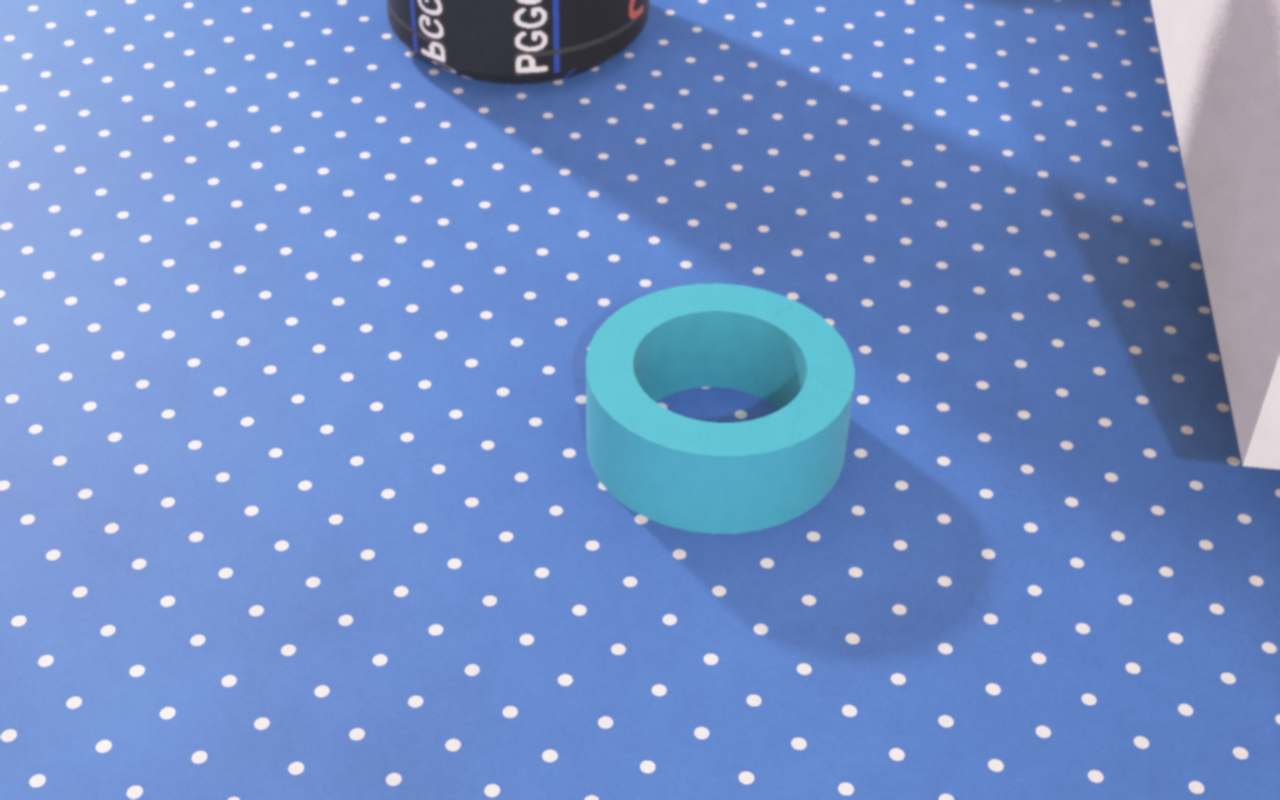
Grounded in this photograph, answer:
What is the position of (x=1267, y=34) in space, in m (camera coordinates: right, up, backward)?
(0.112, 0.065, -0.314)

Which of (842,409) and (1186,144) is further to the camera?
(1186,144)

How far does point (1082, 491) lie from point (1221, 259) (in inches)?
2.06

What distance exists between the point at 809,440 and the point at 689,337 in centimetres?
4.0

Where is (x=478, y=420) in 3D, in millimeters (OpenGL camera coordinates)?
(-31, -4, -338)

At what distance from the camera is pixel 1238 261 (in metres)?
0.320

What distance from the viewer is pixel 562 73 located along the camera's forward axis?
427 mm

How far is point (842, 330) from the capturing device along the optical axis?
1.184ft

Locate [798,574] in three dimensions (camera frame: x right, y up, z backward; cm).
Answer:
(2.8, -3.1, -30.9)

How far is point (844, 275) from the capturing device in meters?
0.375

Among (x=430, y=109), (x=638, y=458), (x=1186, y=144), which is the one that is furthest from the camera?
(x=430, y=109)

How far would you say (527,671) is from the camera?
0.955 feet

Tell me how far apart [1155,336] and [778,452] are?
101 mm

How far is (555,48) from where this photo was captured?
42.0 cm

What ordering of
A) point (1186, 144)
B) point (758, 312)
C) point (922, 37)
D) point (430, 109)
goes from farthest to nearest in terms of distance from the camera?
point (922, 37) → point (430, 109) → point (1186, 144) → point (758, 312)

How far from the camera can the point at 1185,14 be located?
387 mm

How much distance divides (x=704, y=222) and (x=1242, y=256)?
0.392 feet

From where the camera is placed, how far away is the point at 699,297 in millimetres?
337

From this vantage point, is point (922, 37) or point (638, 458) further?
point (922, 37)

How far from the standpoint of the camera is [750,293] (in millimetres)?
338

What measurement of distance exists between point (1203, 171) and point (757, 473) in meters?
0.120

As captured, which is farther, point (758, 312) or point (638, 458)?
point (758, 312)

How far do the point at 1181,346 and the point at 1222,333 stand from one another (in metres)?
0.032
